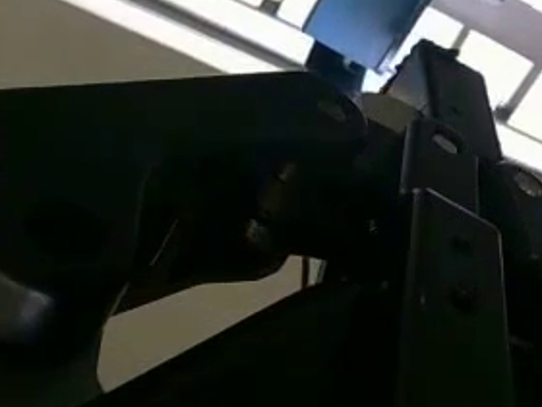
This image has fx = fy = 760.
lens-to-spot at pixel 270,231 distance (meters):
0.103
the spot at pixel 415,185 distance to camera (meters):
0.101
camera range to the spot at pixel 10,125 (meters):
0.084
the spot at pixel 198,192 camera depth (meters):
0.096
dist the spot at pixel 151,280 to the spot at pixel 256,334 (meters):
0.021
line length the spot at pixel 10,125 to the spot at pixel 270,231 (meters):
0.035
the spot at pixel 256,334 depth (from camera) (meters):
0.078
